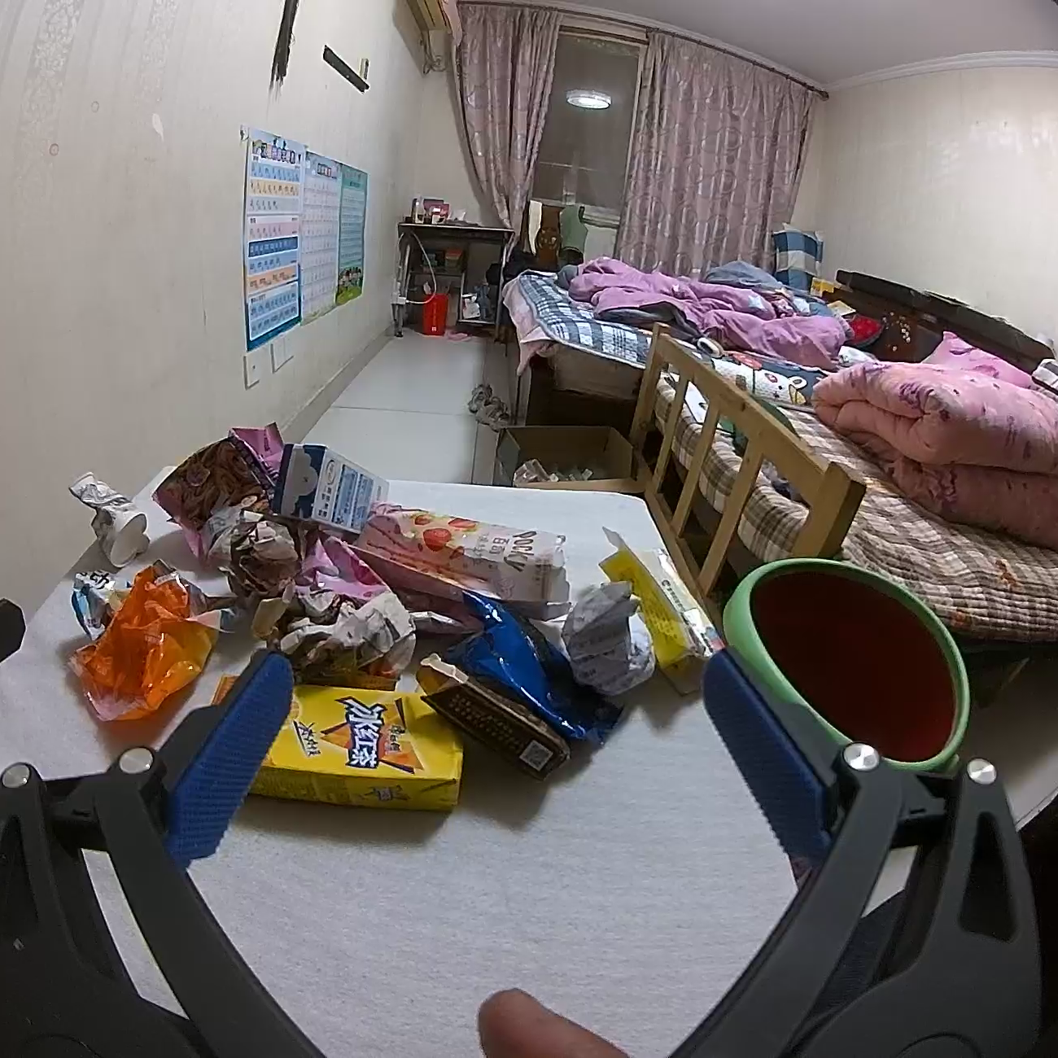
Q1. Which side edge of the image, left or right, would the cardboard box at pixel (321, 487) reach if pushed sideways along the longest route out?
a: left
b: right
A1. b

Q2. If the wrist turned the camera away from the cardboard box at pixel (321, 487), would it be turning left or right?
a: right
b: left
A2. a

